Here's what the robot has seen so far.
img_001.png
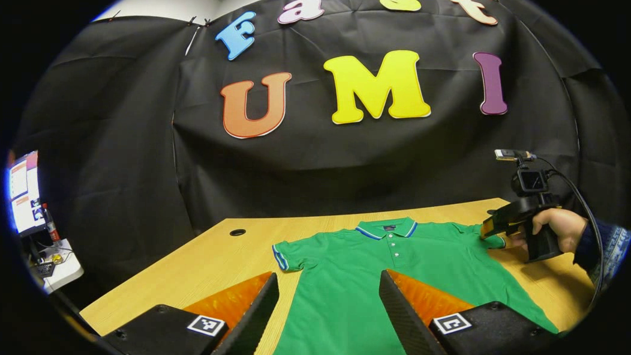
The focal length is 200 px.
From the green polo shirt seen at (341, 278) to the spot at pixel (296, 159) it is 18 in.
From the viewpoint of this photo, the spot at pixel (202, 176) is 27 in away.
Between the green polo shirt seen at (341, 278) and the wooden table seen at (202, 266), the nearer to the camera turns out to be the green polo shirt.
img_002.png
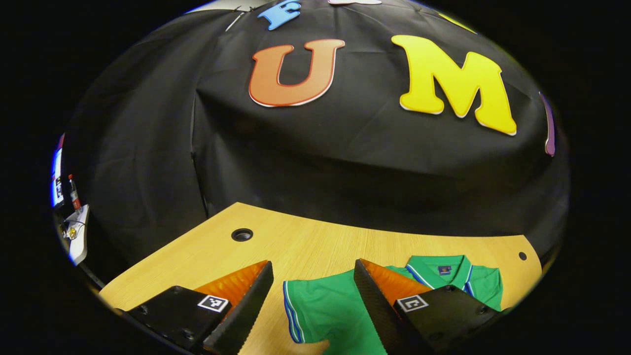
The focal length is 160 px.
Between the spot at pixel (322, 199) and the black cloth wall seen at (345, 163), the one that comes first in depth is the black cloth wall seen at (345, 163).
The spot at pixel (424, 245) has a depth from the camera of 11 in.
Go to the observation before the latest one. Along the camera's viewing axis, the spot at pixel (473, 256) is 10 in out.
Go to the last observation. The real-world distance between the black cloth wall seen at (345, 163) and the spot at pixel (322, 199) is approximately 5 in.
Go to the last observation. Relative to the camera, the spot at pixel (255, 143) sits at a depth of 16 in.
